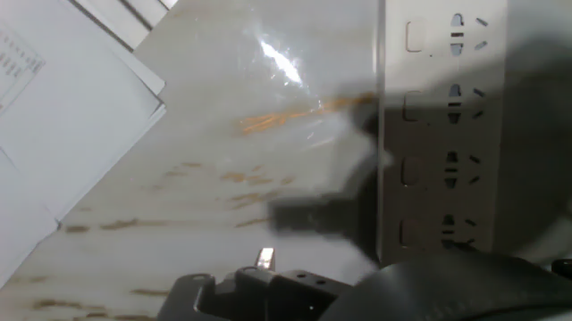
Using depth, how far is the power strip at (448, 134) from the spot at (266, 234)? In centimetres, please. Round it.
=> 15
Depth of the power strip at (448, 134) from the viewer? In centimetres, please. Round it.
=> 26
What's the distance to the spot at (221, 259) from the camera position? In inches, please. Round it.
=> 12
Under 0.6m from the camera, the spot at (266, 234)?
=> Yes.
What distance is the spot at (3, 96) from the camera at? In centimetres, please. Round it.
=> 30
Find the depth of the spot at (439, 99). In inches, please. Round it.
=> 10
